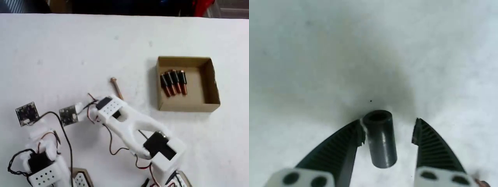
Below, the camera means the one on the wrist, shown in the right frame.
Based on the photo, the length of the black sleeve at pixel (380, 139) is estimated at 2 inches.
